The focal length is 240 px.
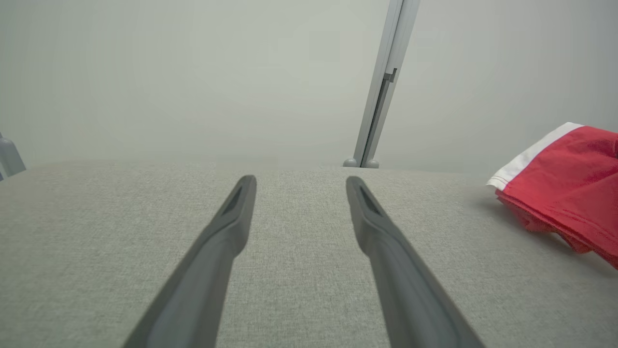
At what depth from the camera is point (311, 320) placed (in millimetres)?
169

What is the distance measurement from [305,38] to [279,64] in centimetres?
8.4

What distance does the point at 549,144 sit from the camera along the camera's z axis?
0.307m

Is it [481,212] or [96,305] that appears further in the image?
[481,212]

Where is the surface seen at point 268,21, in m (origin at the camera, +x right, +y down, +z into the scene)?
(-0.091, -0.324, 0.527)

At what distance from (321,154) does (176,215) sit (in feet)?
1.611

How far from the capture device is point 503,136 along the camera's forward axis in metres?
0.720

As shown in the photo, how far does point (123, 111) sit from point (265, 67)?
385 mm

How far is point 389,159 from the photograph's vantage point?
0.735 meters

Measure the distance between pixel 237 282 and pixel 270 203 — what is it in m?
0.108

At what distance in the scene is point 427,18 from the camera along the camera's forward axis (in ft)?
1.804

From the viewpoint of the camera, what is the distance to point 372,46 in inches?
22.44

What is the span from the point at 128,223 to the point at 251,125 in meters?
0.440

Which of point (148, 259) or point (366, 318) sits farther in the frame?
point (148, 259)

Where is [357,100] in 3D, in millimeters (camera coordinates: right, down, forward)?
(130, -173, 631)

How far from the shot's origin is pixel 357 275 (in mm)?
205

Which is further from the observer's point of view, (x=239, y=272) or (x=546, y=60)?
(x=546, y=60)

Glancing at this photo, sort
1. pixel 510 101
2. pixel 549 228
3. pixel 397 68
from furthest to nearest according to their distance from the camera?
pixel 510 101, pixel 397 68, pixel 549 228

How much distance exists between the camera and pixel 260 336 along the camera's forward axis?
157 millimetres

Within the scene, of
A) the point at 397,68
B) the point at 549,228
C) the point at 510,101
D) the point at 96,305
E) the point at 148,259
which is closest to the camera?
the point at 96,305

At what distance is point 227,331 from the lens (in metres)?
0.157

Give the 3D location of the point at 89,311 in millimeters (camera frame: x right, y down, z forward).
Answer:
(-155, 104, 158)

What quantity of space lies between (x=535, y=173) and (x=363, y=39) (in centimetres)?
44.0
